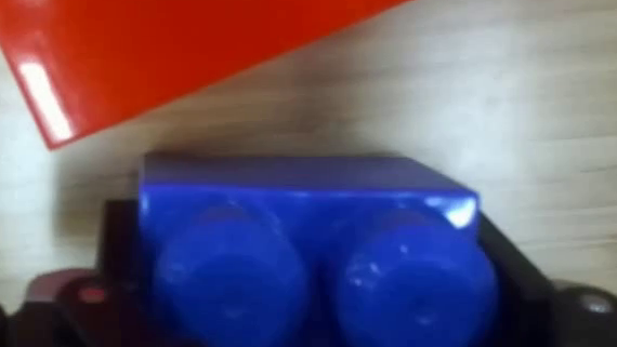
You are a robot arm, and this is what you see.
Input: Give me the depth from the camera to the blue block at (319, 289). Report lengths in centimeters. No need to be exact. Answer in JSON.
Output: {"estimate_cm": 14}
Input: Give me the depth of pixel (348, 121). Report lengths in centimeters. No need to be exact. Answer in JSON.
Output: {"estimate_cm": 19}
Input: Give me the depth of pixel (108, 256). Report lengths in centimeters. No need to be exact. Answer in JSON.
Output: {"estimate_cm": 13}
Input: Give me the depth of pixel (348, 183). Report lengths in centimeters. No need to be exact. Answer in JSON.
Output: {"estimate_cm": 15}
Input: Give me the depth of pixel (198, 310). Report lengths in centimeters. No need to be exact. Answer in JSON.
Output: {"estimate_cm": 13}
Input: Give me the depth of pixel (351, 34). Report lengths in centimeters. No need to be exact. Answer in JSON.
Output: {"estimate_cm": 18}
